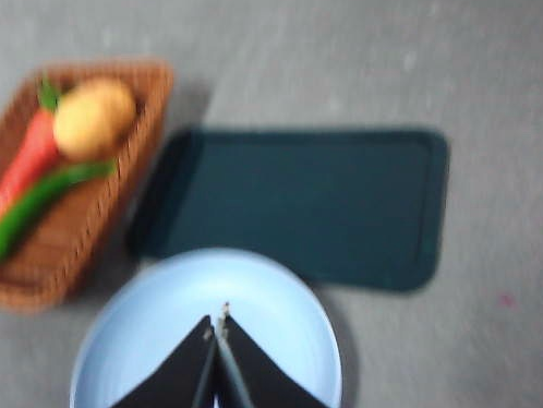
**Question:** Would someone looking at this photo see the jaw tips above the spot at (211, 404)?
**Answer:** Yes.

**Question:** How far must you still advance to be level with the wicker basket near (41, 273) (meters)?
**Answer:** It's 0.309 m.

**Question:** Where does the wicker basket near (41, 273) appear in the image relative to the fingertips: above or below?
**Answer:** In the image, the wicker basket near (41, 273) is above the fingertips.

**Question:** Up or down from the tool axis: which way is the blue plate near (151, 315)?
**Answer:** The gripper should go down.

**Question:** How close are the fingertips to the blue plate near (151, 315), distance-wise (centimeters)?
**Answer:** Roughly 29.7 cm.

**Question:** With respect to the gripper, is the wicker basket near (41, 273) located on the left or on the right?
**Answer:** I'd say left.

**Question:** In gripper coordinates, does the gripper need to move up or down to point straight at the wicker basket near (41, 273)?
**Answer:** You'd move down.

